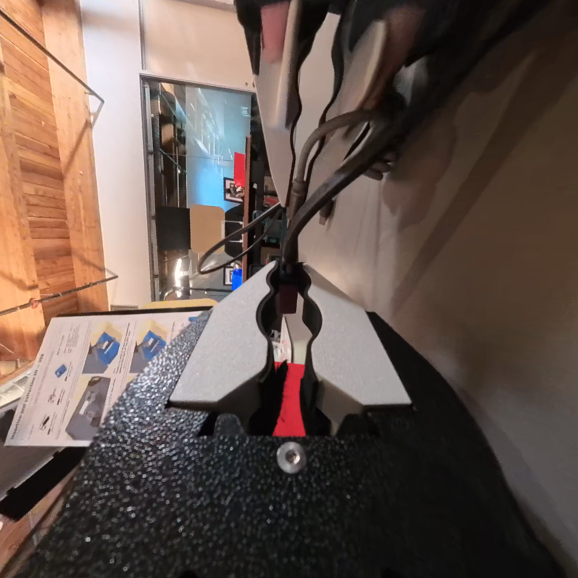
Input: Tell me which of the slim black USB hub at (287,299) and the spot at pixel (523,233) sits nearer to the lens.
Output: spot at pixel (523,233)
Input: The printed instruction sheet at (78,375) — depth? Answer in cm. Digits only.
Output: 56.0
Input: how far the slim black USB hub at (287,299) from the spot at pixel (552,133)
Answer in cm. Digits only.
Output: 11.1
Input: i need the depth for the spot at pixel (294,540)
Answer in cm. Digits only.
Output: 4.0
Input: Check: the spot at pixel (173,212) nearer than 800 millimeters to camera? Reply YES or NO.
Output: NO
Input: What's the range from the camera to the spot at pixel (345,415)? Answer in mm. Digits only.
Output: 67
